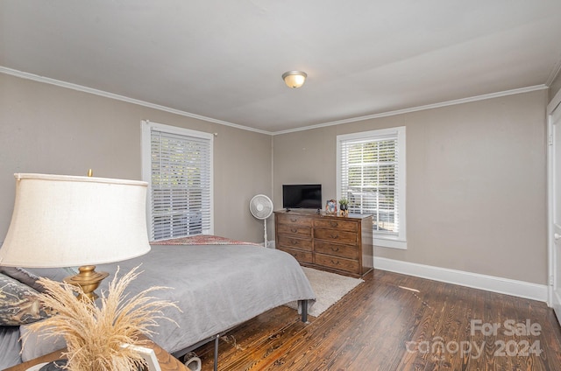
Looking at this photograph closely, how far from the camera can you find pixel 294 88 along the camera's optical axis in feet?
9.91

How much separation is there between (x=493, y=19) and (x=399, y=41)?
0.58 metres

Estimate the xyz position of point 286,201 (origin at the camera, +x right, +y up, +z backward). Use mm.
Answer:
(106, -303, -4902)

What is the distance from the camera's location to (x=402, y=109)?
384 centimetres

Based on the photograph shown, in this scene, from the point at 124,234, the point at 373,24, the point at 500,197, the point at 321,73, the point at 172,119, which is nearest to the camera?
the point at 124,234

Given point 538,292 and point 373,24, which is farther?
point 538,292

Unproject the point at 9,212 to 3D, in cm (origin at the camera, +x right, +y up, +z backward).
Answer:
(-264, -26, -256)

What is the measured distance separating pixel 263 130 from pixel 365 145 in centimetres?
206

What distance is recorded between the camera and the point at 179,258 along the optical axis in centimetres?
225

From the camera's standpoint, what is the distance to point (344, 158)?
14.9 feet

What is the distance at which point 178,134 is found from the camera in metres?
3.93

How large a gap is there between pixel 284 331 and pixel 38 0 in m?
3.00

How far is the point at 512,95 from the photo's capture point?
3.13 m

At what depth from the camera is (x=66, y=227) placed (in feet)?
2.53

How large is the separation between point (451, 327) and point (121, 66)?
12.8ft

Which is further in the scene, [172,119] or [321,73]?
[172,119]

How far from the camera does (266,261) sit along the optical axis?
7.59 feet

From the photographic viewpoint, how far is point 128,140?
11.1 ft

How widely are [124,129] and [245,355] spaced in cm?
298

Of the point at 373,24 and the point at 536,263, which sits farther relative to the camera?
the point at 536,263

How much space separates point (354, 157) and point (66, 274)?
3.95 m

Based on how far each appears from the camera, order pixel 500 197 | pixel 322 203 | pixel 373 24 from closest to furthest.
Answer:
1. pixel 373 24
2. pixel 500 197
3. pixel 322 203

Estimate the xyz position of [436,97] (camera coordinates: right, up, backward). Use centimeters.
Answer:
(197, 112, -333)
